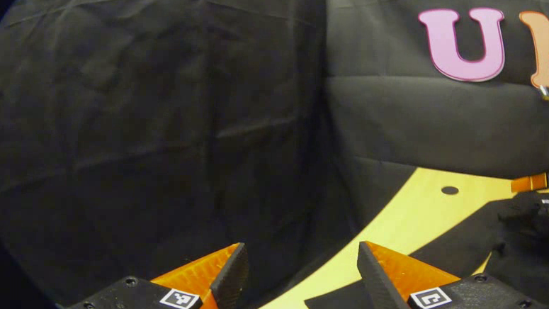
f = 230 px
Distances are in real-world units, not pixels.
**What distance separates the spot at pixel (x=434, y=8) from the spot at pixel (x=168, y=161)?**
Estimated: 99.2 cm.

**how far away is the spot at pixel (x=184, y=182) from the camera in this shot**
Close to 46.6 cm.

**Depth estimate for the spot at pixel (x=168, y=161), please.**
43.6 cm from the camera.

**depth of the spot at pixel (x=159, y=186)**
Close to 42.3 cm.

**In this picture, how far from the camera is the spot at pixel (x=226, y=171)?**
Looks like 54.8 cm.

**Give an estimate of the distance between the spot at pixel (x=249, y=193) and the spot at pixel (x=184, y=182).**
roughly 19.6 cm

